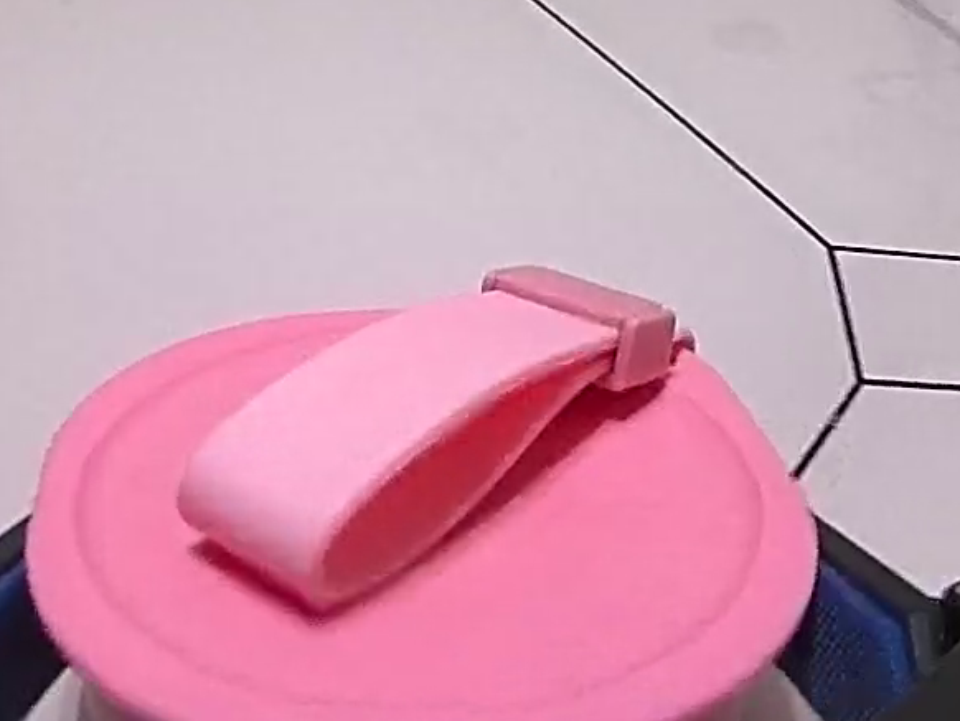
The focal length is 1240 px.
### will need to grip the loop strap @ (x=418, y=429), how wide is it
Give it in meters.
It's about 0.023 m across.

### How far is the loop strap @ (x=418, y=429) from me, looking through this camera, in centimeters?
Depth: 11.8 cm.

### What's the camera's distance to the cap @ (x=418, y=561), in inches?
I'd say 4.6 in.

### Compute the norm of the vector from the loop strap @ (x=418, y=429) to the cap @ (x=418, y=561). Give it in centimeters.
Estimated: 1.3 cm.

